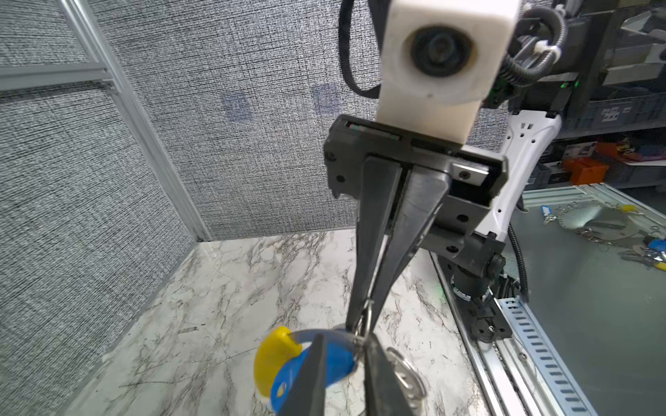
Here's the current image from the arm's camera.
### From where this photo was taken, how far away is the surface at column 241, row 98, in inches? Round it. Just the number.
23

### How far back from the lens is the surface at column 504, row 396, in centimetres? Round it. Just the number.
34

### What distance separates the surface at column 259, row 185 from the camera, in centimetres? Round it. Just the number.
72

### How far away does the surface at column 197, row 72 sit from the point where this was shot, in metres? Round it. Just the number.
0.57

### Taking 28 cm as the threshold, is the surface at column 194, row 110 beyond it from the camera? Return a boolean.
True

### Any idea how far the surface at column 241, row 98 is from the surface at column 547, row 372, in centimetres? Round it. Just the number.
80

